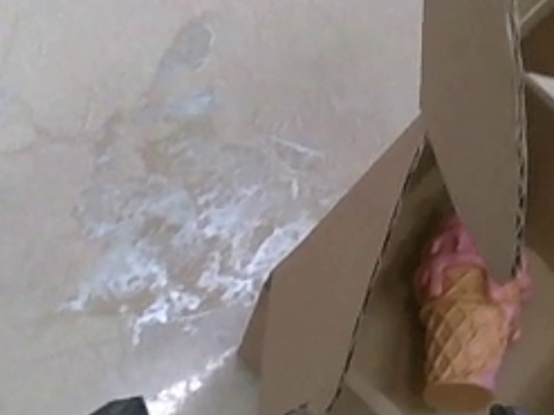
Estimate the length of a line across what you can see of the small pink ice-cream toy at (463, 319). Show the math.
Actual size ≈ 3.2 cm
Endpoints: (418, 301), (513, 340)
Apparent size = √((513 - 418)² + (340 - 301)²) = 103 px
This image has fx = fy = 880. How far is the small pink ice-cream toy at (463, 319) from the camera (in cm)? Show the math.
Distance from the camera = focal length · actual size / apparent size = 880 · 3.2 / 103 = 27.3 cm
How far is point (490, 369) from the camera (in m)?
0.265
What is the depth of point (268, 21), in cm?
32.4
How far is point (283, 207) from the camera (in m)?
0.301
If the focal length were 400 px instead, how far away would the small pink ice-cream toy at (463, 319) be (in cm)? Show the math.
Distance from the camera = focal length · actual size / apparent size = 400 · 3.2 / 103 = 12.4 cm
